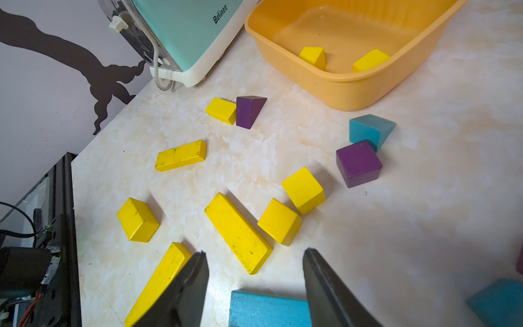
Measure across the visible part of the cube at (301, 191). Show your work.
Real size: about 3.0 cm
Edge pixels: (291, 199), (317, 181)
Size in the image = sqrt((317 - 291)^2 + (199 - 181)^2) = 32 px
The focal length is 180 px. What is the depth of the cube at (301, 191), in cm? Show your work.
Distance from the camera = focal length * real size / size in the image = 180 * 3.0 / 32 = 16.9 cm
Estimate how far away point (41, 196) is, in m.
0.438
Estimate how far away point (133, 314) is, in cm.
20.6
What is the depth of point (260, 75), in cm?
32.4
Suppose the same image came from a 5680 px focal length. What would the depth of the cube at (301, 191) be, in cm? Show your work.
Distance from the camera = focal length * real size / size in the image = 5680 * 3.0 / 32 = 532.5 cm
